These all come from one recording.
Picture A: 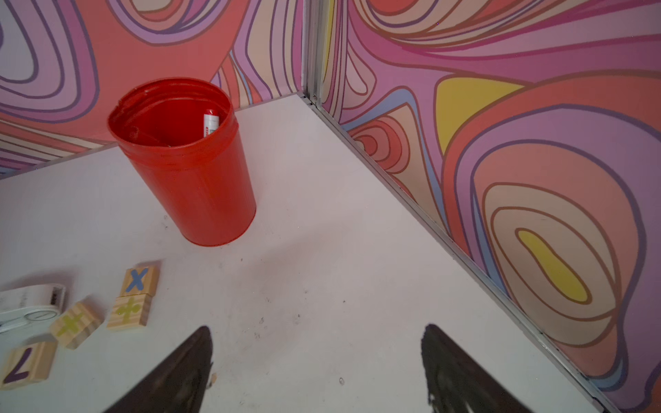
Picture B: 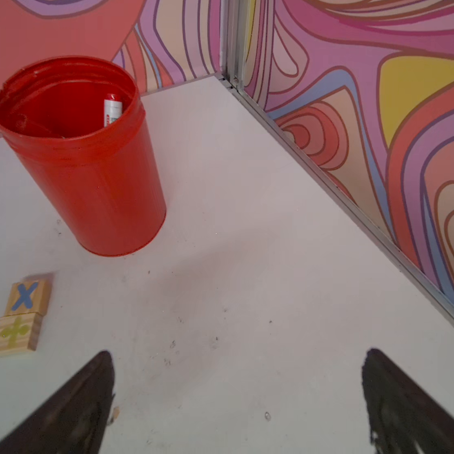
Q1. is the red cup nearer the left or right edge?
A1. left

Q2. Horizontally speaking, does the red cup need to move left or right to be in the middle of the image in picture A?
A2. right

